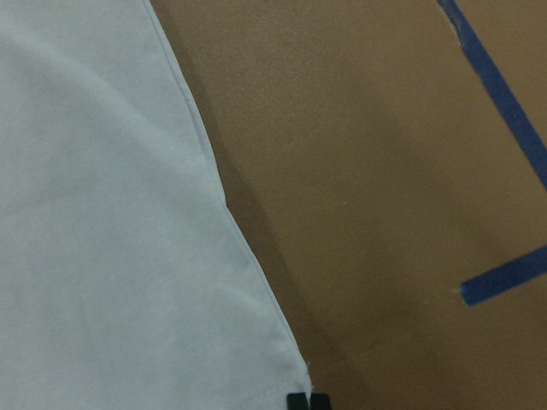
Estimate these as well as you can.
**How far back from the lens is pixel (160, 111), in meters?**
It's roughly 0.195 m from the lens.

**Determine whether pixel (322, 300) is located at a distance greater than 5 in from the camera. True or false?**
True.

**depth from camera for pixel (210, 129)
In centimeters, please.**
Roughly 19.4 cm.

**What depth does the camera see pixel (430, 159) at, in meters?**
Looks like 0.182 m.

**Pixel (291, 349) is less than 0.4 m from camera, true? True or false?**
True.

